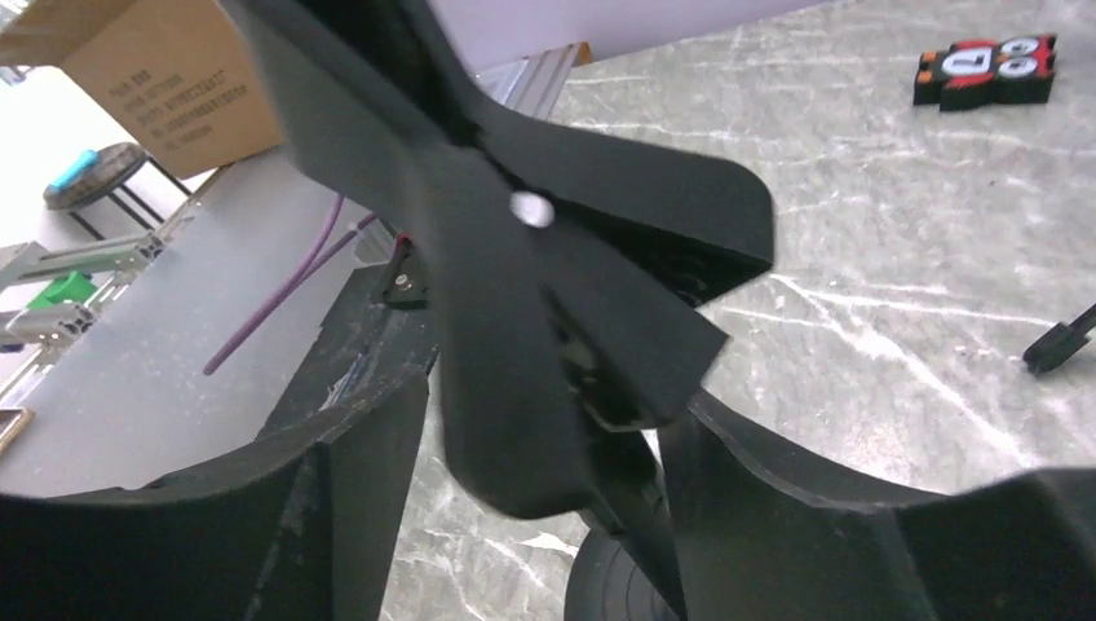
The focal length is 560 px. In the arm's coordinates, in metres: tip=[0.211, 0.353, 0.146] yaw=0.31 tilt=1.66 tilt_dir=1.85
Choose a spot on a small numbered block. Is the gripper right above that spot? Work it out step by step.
Small numbered block: pixel (984, 71)
Spot straight below the gripper: (650, 566)
Error right in the image ≈ 0.247 m
Error up in the image ≈ 0.253 m
Image right, in the arm's axes = (cos(yaw), sin(yaw)) = (cos(0.31), sin(0.31)) = (0.952, 0.305)
Image up, in the arm's axes = (-sin(yaw), cos(yaw)) = (-0.305, 0.952)
Move = error right × image right + error up × image up = 0.247 × (0.952, 0.305) + 0.253 × (-0.305, 0.952) = (0.158, 0.316) m
Target = tip + move = (0.211, 0.353) + (0.158, 0.316) = (0.369, 0.669) m
Distance to move = √(0.158² + 0.316²) = 0.353 m
Lined up (within 0.02 m)? 0.353 ≥ 0.02, so no
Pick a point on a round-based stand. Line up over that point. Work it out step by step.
Round-based stand: pixel (610, 591)
Spot straight below the gripper: (650, 566)
Error right in the image ≈ -0.014 m
Error up in the image ≈ -0.012 m
Image right, in the arm's axes = (cos(yaw), sin(yaw)) = (cos(0.31), sin(0.31)) = (0.952, 0.305)
Image up, in the arm's axes = (-sin(yaw), cos(yaw)) = (-0.305, 0.952)
Move = error right × image right + error up × image up = -0.014 × (0.952, 0.305) + (-0.012) × (-0.305, 0.952) = (-0.010, -0.016) m
Target = tip + move = (0.211, 0.353) + (-0.010, -0.016) = (0.201, 0.337) m
Distance to move = √((-0.010)² + (-0.016)²) = 0.019 m
Already lined up (within 0.02 m)? 0.019 < 0.02, so yes
